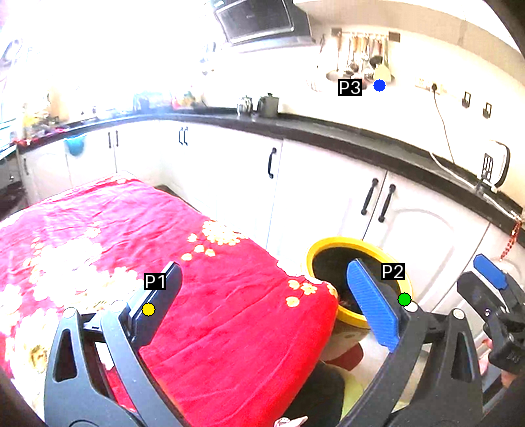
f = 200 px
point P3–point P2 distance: 1066 millimeters.
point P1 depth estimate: 69 millimeters.
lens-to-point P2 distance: 329 millimeters.
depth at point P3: 824 millimeters.
